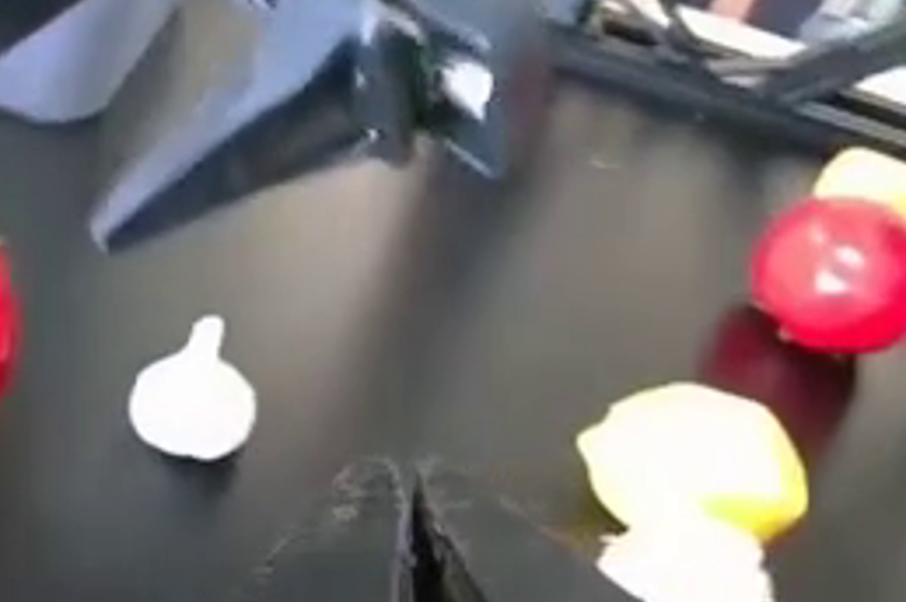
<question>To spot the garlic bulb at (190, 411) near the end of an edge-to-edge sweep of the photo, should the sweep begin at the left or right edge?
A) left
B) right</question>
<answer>B</answer>
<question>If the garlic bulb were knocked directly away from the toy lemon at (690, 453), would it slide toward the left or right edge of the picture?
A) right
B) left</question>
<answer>B</answer>
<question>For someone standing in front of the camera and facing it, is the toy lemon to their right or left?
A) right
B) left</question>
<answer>B</answer>
